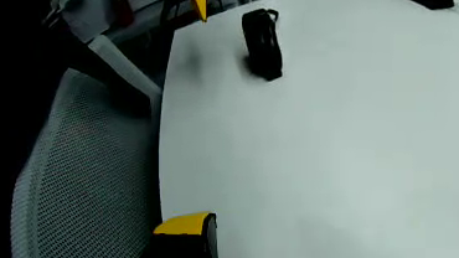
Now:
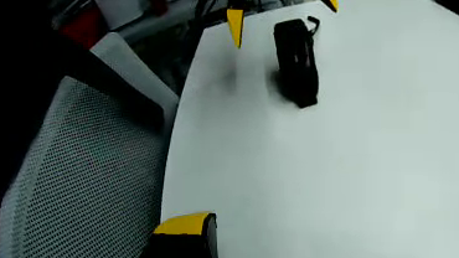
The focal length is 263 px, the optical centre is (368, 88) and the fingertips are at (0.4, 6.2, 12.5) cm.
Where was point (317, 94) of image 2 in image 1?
[282, 68]
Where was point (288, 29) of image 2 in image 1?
[253, 17]
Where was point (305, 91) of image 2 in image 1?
[272, 66]
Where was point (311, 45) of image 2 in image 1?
[274, 28]
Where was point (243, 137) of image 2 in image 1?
[222, 120]
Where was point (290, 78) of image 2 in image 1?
[258, 57]
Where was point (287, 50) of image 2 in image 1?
[253, 33]
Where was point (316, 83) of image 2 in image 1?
[280, 59]
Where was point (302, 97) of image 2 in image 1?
[268, 71]
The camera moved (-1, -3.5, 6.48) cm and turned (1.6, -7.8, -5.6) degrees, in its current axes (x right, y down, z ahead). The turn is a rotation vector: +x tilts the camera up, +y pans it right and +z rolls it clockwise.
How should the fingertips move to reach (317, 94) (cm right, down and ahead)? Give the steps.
Match in image 1: (282, 68)
Lens distortion: small
With the camera's turn undone = (282, 68) rotated by (-1.6, 7.8, 5.6) degrees = (322, 70)
Shift in y = 70 - 94 = -24 px
Pixels from centre = 70 - 88 = -18 px
Depth = (focal length * move down - pixels from centre * move ahead) / shift = (263 * (-3.5) - (-18) * 6.48) / (-24) = (-920.5 - (-116.64)) / (-24) = -803.86 / (-24) = 33.5 cm
Right of the camera = (x - centre x) * depth / focal length = (317 - 368) * 33.5 / 263 = -6.5 cm
Down from the camera = (y - centre y) * depth / focal length = (94 - 88) * 33.5 / 263 = 0.8 cm
Offset = (right, down, depth) - fingertips = (-6.5, 0.8, 33.5) - (0.4, 6.2, 12.5) = (-6.9, -5.4, 21.0) cm
Would the fingertips close on that exact spot? no
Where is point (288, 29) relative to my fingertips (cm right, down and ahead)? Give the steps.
Match in image 1: (253, 17)
Lens distortion: too large to triangulate
Depth ~ 32.0 cm
Right of the camera ~ -10.2 cm
Down from the camera ~ -7.6 cm
Offset = (right, down, depth) - fingertips = (-10.2, -7.6, 32.0) - (0.4, 6.2, 12.5) = (-10.6, -13.8, 19.5) cm
Would the fingertips close on that exact spot? no
